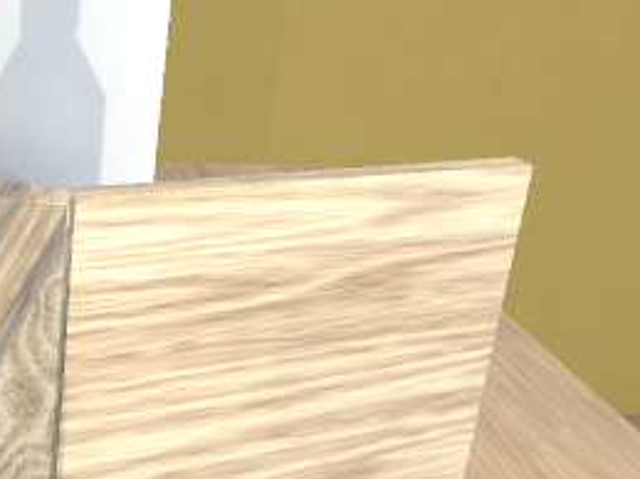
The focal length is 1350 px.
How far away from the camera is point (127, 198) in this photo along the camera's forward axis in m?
0.542

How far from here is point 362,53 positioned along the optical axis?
2.752 meters

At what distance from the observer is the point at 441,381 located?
68.7cm

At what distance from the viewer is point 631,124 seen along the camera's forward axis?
2.891 m

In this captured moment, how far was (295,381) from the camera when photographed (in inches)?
24.80

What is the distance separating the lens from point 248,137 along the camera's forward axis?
2.778 metres
